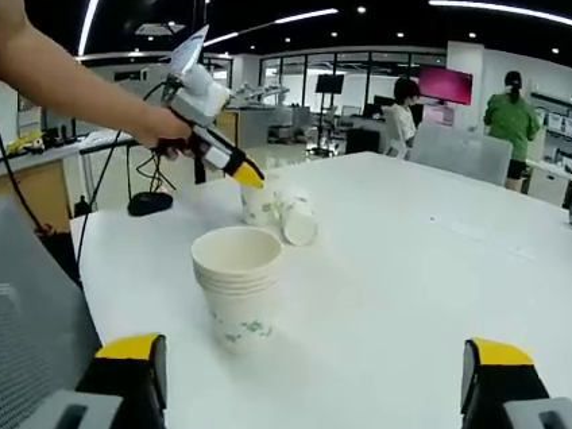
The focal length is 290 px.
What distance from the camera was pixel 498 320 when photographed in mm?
260

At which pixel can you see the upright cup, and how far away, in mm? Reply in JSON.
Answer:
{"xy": [259, 204], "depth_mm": 480}

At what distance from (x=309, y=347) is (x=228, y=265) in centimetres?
10.8

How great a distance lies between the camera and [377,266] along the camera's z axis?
0.383 metres

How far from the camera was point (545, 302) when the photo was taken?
0.885ft

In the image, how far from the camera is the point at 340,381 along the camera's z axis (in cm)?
21.1

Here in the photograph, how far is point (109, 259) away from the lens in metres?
0.353

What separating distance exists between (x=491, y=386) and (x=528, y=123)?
2.527 m

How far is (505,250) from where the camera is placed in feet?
1.391

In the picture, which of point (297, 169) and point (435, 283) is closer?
point (435, 283)

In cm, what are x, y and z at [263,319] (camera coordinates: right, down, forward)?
(-1.9, 8.6, 22.3)

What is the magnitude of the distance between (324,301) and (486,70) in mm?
5084

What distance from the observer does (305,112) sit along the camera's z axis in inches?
187.70

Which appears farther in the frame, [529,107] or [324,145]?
[324,145]

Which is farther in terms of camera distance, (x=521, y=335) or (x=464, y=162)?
(x=464, y=162)

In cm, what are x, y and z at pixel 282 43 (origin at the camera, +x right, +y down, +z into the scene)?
(-12.6, -325.2, 475.3)

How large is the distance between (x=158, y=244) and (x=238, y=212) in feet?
0.586

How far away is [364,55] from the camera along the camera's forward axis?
459.7cm
